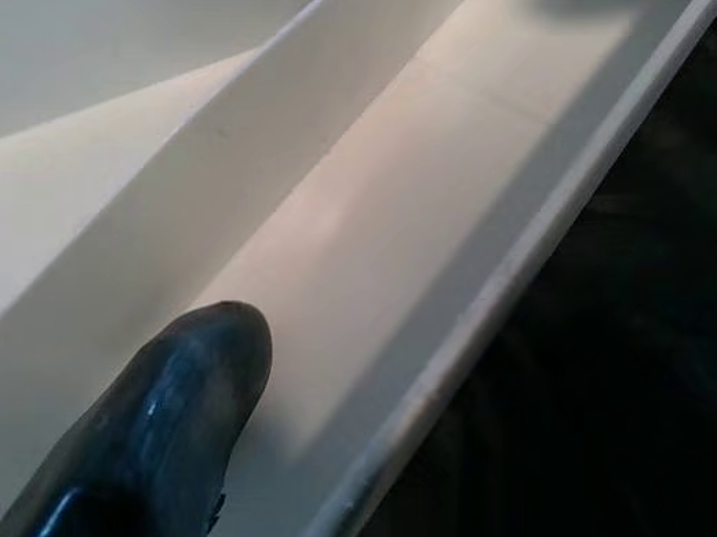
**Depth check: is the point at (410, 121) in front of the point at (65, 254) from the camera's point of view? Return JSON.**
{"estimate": false}

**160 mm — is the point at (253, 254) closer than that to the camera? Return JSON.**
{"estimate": true}

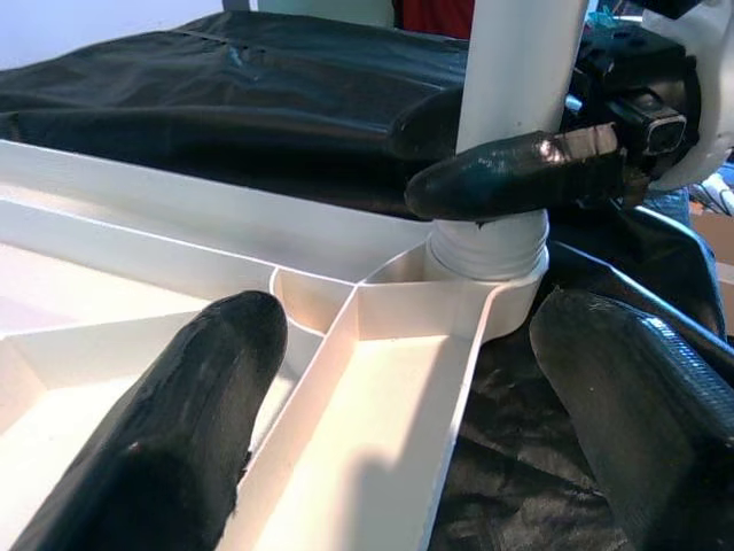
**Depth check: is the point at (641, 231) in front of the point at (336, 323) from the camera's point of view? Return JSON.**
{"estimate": false}

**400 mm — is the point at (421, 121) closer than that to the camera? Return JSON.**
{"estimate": true}

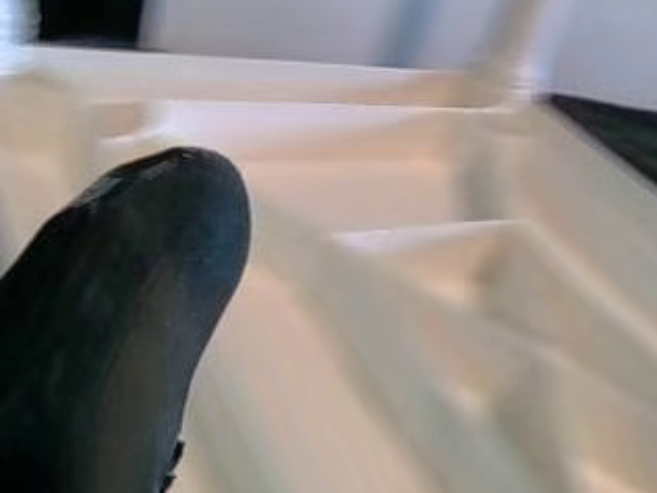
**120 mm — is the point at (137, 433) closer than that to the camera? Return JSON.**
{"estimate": true}

